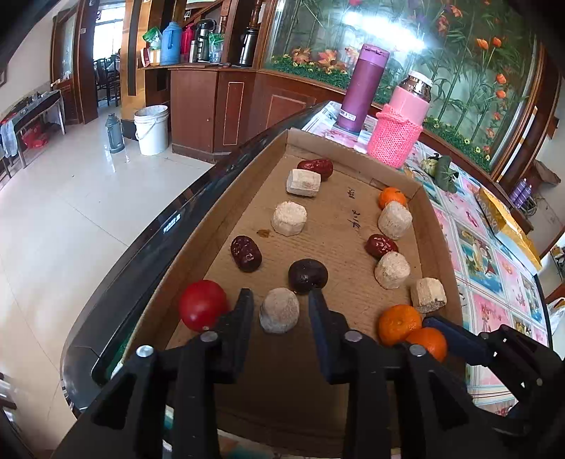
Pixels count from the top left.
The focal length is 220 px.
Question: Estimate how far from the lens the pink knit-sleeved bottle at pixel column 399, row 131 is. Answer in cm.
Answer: 28.8 cm

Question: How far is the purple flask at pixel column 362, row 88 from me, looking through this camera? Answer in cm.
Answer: 36.2 cm

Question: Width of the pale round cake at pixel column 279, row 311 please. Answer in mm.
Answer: 23 mm

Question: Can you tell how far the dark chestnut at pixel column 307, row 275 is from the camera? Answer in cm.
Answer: 14.0 cm

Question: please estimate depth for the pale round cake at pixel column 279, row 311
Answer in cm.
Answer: 11.7 cm

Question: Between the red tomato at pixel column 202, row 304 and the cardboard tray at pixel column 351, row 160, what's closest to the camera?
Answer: the red tomato

